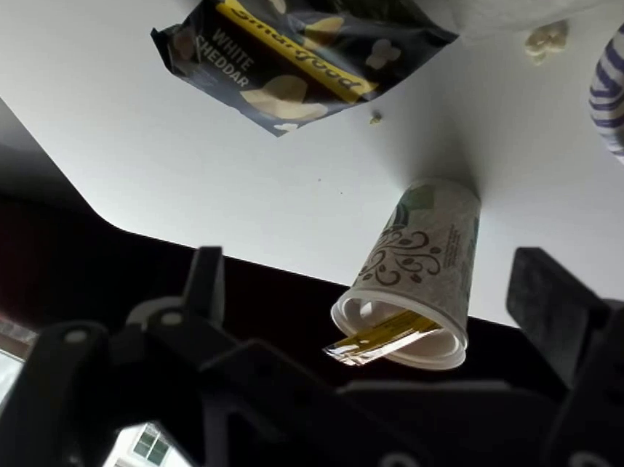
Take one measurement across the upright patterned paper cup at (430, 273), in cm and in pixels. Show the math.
True size ≈ 7.3 cm
Edge pixels: (361, 267), (472, 277)
Size in pixels = √((472 − 361)² + (277 − 267)²) = 111 px
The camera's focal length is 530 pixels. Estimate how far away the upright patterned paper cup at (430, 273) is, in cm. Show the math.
Depth = focal length × true size ÷ size in pixels = 530 × 7.3 ÷ 111 = 34.9 cm
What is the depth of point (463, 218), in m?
0.380
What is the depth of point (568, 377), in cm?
13.1
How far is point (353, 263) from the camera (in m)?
0.557
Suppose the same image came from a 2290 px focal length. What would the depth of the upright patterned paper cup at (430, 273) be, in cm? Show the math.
Depth = focal length × true size ÷ size in pixels = 2290 × 7.3 ÷ 111 = 150.6 cm
